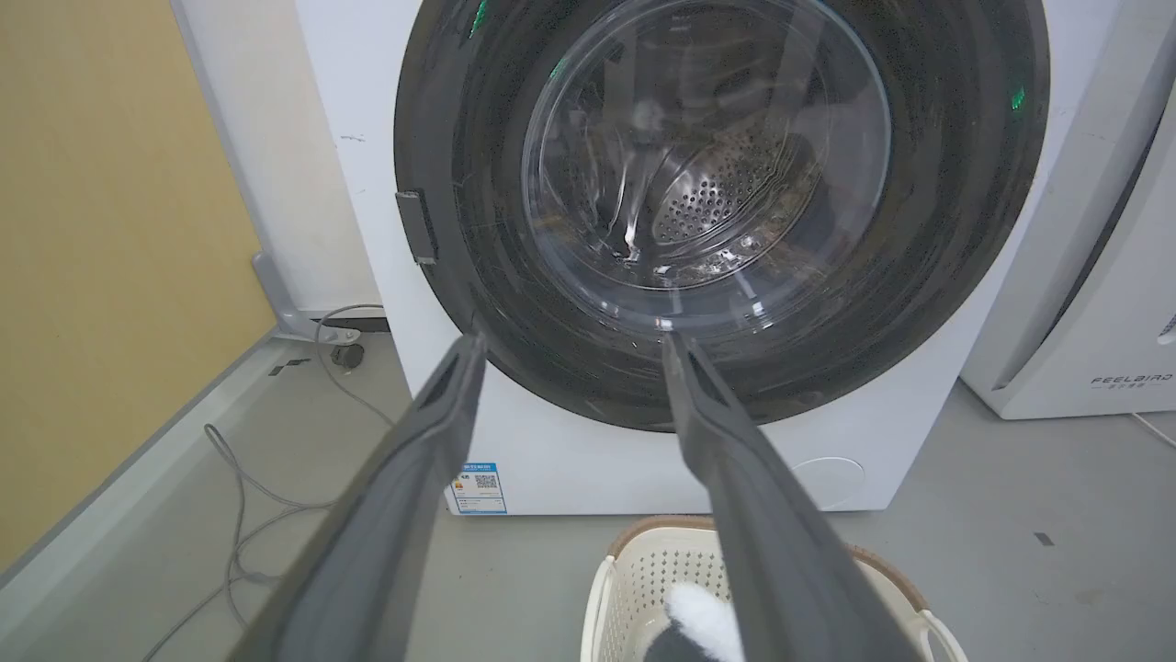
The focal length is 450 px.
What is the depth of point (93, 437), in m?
0.656
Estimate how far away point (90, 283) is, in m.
0.653
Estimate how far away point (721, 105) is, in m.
0.389
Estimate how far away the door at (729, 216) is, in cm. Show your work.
True size ≈ 47.6 cm
Edge pixels: (415, 216), (1018, 216)
Size in the image = 1018 − 415 = 603 px
Distance from the camera = focal length × true size / size in the image = 450 × 47.6 / 603 = 35.5 cm
